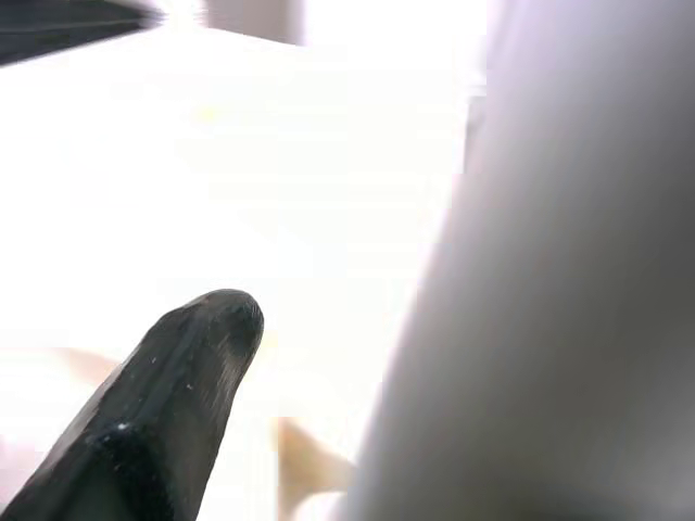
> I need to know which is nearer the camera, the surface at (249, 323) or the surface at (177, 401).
The surface at (177, 401).
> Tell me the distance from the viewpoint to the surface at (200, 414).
6.8 cm.
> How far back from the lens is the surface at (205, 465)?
6.9 cm.
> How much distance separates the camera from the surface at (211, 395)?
7.2 cm.
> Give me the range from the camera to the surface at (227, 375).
8.0 cm.
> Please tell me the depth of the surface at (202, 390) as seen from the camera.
7.0 cm.
